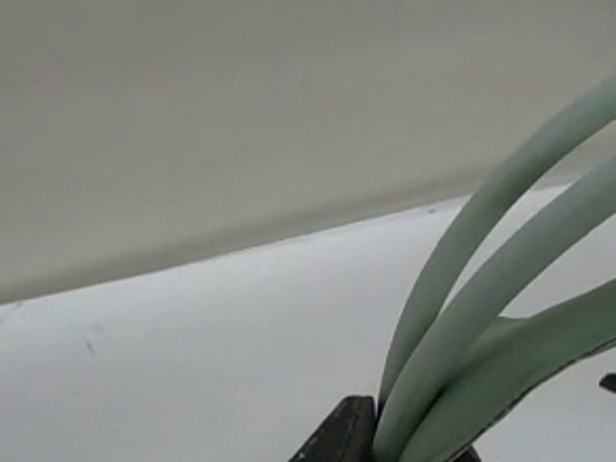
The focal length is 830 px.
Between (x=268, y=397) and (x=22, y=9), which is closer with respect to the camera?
(x=22, y=9)

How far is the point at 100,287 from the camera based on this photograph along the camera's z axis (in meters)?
0.806

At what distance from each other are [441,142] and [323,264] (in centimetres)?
17.5

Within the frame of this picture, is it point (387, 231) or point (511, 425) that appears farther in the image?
point (387, 231)

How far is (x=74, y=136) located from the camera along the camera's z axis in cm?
68.8

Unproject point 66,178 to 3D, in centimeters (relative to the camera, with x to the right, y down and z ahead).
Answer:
(-19.2, -4.0, 71.7)

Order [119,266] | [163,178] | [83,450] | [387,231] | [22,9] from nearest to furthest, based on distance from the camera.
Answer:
[22,9], [83,450], [163,178], [119,266], [387,231]

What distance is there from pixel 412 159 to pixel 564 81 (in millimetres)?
179

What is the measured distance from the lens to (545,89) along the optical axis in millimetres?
851

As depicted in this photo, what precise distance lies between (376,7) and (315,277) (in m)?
0.272

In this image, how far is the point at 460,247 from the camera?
14.3cm

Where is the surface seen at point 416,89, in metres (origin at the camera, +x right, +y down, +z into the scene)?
(0.103, -0.131, 0.782)

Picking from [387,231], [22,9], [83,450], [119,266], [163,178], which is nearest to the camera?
[22,9]

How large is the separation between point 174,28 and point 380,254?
0.324 meters

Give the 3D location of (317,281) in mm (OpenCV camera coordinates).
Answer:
(11, 51, 831)

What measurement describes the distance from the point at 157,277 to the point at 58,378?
0.440 ft

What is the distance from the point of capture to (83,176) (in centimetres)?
72.1

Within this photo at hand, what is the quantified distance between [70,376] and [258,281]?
0.193 meters

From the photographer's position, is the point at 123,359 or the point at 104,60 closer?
the point at 104,60

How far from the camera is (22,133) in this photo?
0.669 m

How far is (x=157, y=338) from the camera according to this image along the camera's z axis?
2.536ft

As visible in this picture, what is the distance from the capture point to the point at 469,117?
84.0 cm

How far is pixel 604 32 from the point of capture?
0.816 meters
